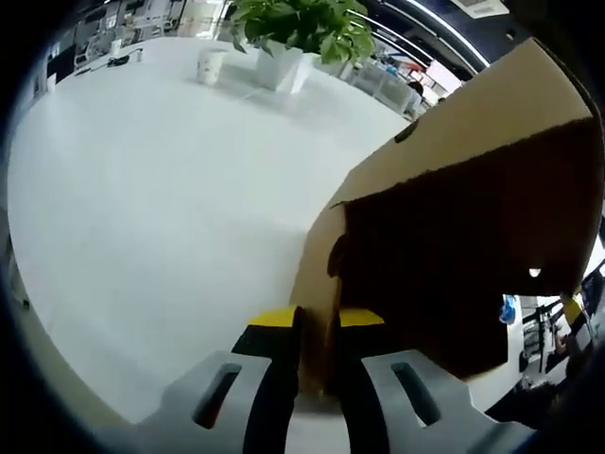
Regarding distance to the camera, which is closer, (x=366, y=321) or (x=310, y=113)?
(x=366, y=321)

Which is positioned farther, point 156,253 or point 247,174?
point 247,174

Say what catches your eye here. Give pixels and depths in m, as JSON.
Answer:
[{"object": "white table", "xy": [160, 199], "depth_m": 0.165}]

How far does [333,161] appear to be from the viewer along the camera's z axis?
32.0 centimetres

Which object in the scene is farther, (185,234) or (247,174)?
(247,174)

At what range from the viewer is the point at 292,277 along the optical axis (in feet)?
0.597

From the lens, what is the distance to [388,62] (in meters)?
4.188

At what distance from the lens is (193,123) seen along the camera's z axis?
24.6 cm

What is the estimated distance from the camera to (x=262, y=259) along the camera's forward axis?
0.591 feet

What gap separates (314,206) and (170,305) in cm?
19.0

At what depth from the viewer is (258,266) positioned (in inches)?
6.89

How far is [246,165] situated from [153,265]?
0.531 ft

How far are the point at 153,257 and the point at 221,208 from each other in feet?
0.285

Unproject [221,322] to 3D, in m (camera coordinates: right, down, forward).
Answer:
(-0.071, 0.082, 0.134)

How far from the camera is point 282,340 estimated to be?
0.242 ft

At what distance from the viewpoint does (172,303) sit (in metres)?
0.123

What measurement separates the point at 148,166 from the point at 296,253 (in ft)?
0.677

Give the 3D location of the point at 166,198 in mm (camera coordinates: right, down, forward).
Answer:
(-151, -23, 169)
